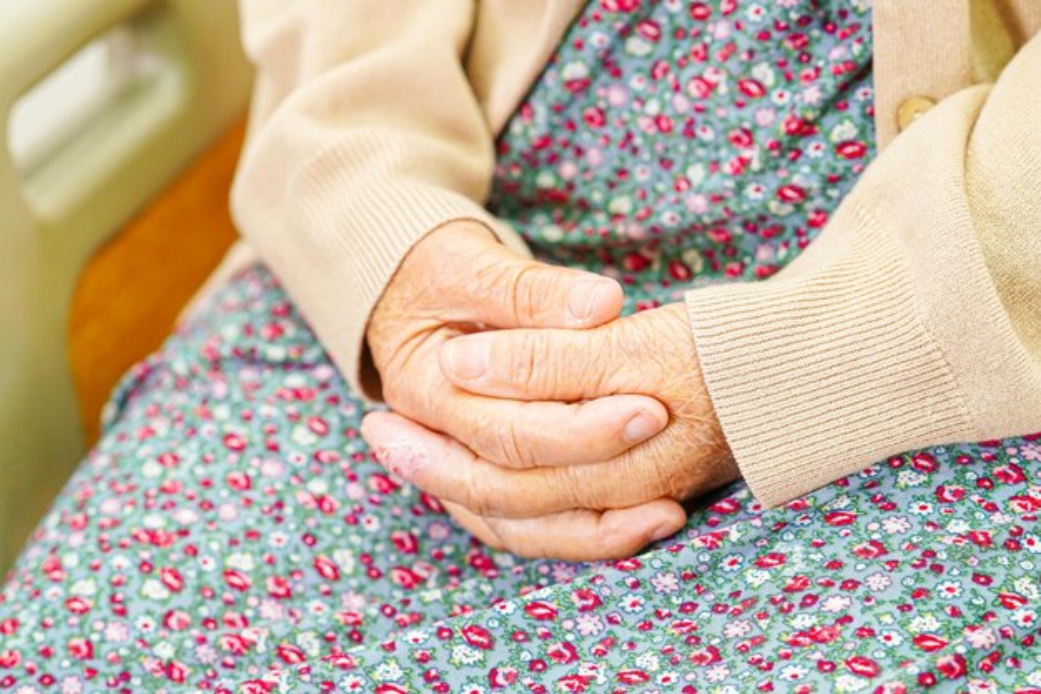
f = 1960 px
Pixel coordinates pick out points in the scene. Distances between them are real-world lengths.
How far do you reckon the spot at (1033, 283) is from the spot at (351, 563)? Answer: 0.261 m
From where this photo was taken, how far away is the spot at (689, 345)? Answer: 0.668 m
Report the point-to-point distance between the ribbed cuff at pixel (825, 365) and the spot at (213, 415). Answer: 0.250 m
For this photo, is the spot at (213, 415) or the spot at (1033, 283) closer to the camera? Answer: The spot at (1033, 283)
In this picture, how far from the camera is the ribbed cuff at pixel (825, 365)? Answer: 0.654 m
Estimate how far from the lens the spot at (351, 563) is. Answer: 0.718 m
